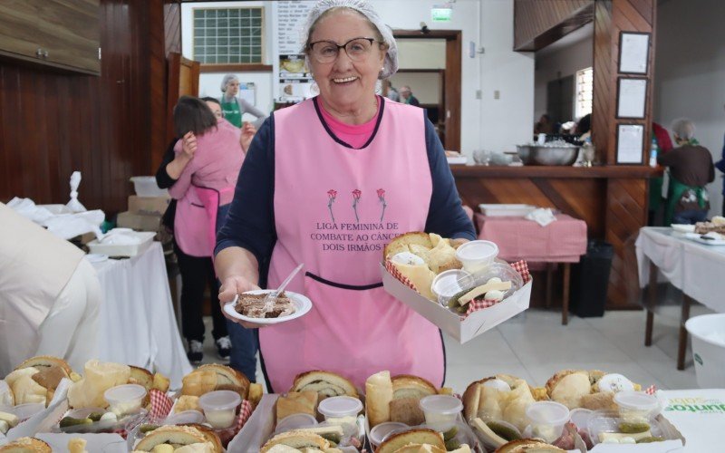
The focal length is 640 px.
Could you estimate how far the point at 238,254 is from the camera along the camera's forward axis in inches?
58.6

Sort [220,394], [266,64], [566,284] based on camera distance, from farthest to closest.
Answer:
1. [266,64]
2. [566,284]
3. [220,394]

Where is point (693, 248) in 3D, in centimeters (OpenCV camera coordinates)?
(182, 12, 353)

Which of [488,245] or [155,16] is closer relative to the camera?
[488,245]

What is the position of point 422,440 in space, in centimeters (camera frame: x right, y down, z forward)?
(9, 33, 98)

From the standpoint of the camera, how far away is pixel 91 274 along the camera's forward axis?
198 cm

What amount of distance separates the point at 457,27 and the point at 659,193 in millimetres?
3095

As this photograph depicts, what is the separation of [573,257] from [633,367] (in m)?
1.13

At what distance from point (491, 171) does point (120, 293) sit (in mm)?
3135

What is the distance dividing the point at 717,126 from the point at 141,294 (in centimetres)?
708

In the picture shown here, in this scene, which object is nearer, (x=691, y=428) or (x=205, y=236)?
(x=691, y=428)

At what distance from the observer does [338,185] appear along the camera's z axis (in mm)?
1463

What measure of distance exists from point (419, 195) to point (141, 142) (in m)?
4.29

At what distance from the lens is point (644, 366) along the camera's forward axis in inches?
153

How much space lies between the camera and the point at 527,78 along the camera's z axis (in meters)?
8.12

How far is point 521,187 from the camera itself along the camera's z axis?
207 inches

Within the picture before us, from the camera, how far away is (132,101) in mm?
5074

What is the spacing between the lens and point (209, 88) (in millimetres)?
7801

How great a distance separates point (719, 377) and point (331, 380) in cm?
112

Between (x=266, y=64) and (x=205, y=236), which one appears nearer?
(x=205, y=236)

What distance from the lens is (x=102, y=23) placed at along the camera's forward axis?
14.8 ft

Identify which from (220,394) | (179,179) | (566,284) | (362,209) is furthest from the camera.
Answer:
(566,284)

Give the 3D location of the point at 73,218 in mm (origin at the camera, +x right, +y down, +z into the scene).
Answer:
(-1359, -36, 3018)
